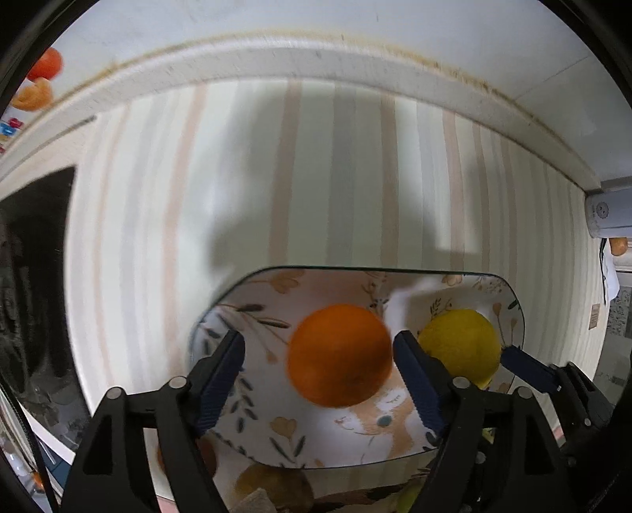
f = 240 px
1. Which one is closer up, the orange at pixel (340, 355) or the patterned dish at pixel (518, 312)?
the orange
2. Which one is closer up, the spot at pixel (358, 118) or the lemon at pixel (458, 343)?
the lemon at pixel (458, 343)
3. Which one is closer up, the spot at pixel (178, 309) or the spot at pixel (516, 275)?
the spot at pixel (178, 309)
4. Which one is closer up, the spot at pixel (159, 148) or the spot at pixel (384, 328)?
the spot at pixel (384, 328)
